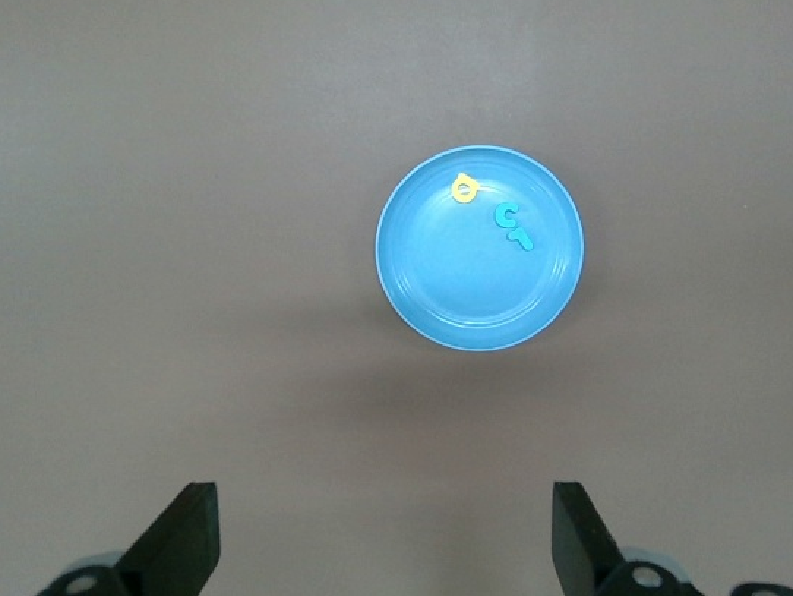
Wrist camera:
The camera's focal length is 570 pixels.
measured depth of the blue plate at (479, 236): 556 millimeters.
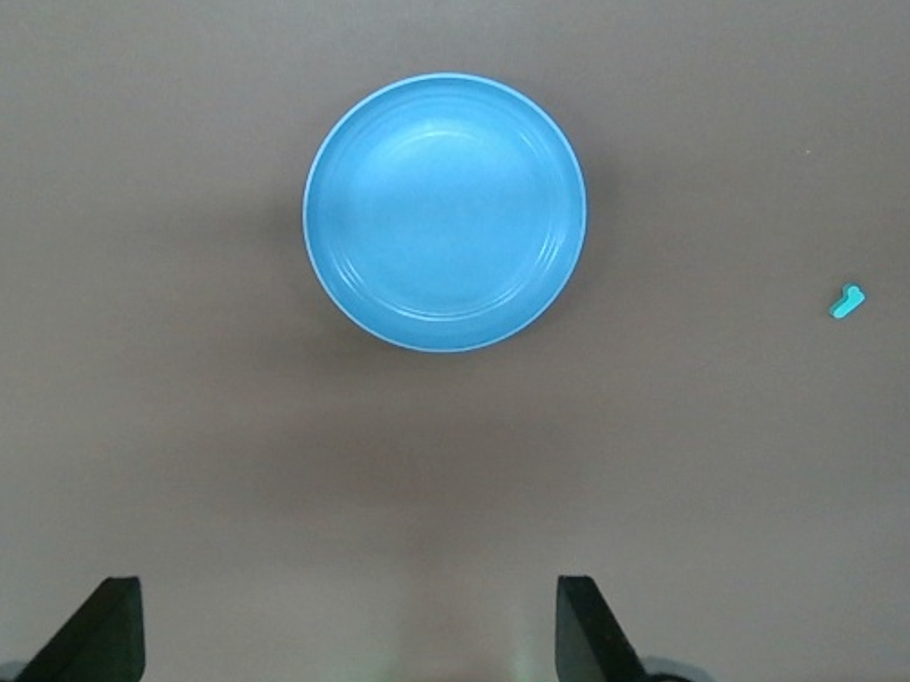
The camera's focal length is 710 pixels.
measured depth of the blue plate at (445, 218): 509 millimeters.
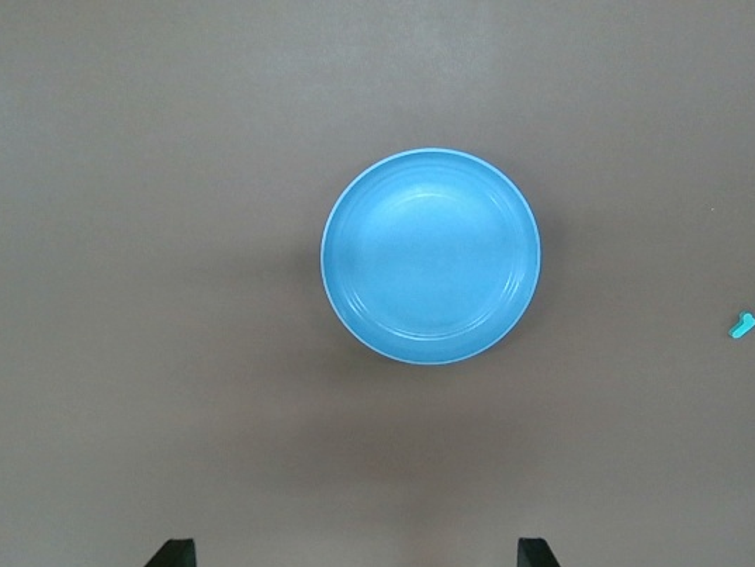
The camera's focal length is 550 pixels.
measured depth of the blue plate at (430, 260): 509 millimeters.
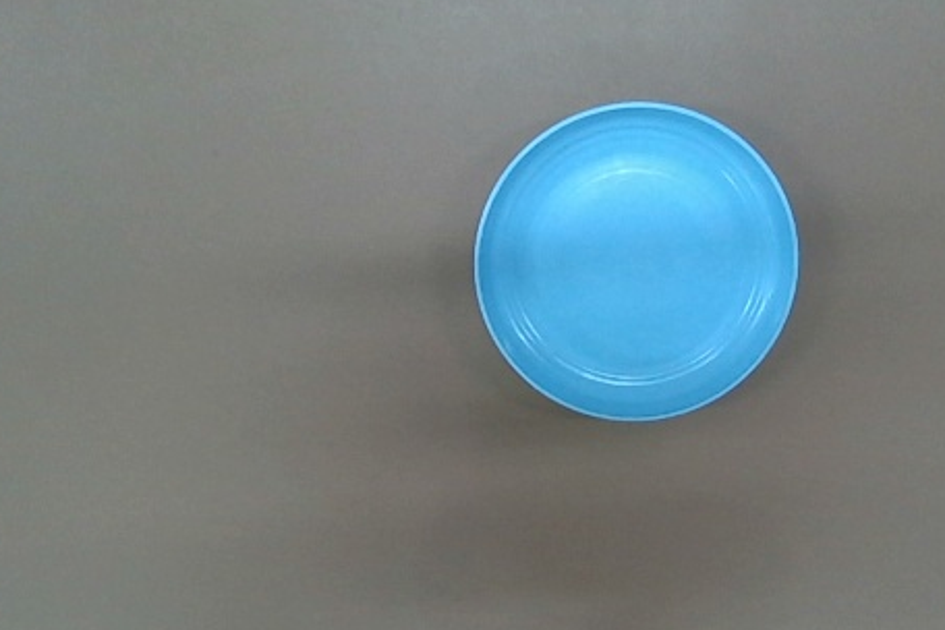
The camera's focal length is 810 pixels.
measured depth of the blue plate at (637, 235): 502 millimeters.
